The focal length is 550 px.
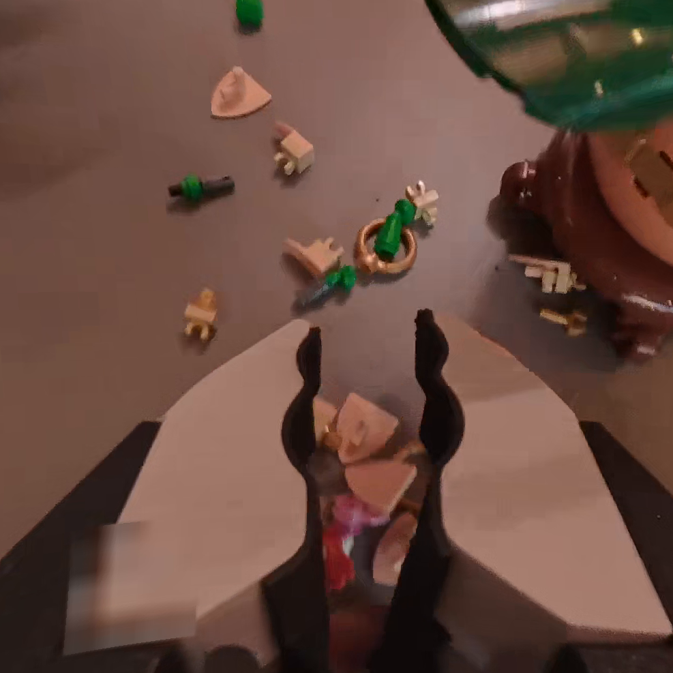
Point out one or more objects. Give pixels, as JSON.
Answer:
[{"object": "gold ring", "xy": [369, 264]}]

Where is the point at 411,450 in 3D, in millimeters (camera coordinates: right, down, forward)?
(22, 33, 151)

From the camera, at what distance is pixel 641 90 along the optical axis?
6.7cm

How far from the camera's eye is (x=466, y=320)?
167 millimetres

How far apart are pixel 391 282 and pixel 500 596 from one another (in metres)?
0.117

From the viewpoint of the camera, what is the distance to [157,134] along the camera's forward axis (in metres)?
0.182

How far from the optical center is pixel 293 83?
191mm

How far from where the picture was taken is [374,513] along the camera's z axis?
138 mm

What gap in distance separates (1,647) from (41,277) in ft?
0.409

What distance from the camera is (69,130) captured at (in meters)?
0.181

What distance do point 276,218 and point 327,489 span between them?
84mm

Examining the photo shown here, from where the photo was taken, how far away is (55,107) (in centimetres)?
18.4

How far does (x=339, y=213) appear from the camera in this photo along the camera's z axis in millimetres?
177

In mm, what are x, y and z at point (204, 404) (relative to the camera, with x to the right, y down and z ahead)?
(-22, 12, 98)
